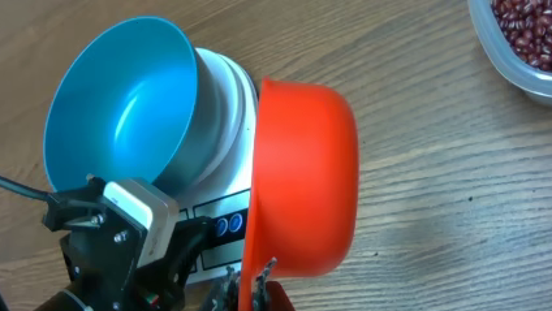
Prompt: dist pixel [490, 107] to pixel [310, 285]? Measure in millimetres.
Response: approximately 187 mm

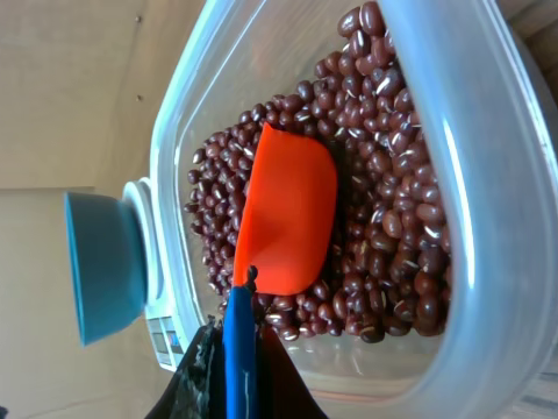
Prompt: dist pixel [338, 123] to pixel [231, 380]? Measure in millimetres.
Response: approximately 87 mm

